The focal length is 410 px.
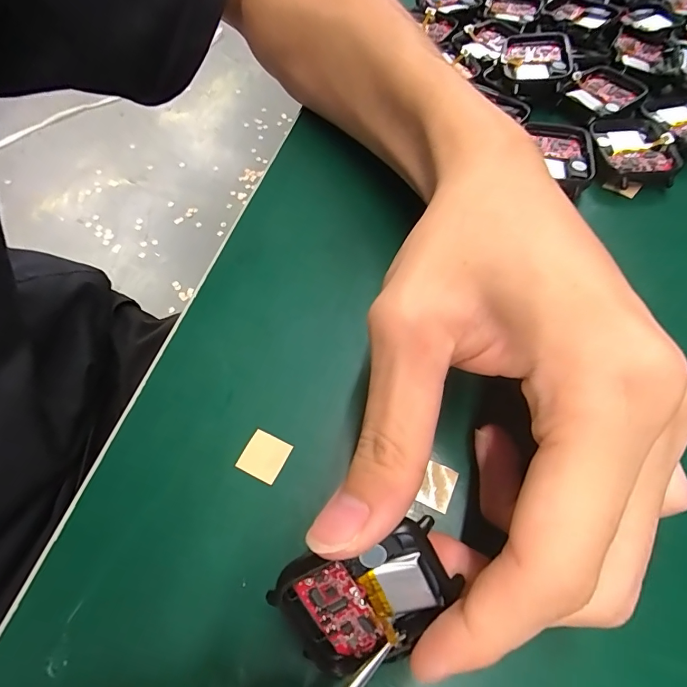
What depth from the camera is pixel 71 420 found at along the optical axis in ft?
0.960

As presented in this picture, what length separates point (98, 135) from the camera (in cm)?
148.7

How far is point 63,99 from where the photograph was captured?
1488 mm

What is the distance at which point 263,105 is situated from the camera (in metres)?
1.537

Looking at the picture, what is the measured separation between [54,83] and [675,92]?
350 millimetres

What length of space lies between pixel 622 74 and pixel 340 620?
12.58 inches

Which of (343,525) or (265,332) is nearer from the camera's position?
(343,525)

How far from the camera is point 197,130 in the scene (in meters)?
1.449

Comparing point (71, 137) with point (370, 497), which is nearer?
point (370, 497)

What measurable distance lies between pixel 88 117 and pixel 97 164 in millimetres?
318

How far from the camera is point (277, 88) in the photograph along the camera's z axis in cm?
151.2

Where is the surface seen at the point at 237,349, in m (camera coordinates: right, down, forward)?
(-0.044, 0.002, 0.169)

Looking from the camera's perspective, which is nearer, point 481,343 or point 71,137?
point 481,343

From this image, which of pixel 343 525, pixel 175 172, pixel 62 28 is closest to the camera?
pixel 343 525

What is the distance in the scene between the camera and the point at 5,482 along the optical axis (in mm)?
266

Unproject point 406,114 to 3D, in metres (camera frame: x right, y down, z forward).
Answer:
(0.025, -0.091, 0.161)

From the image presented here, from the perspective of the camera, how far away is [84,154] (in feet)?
4.634

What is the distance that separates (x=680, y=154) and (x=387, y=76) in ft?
0.524

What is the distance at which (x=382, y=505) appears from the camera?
102 mm

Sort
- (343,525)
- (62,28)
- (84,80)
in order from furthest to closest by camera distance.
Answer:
(84,80) > (62,28) > (343,525)

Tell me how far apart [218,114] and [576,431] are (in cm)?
171.5

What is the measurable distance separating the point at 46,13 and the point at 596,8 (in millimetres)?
322

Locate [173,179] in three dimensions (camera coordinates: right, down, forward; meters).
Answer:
(-0.544, -0.526, 1.305)
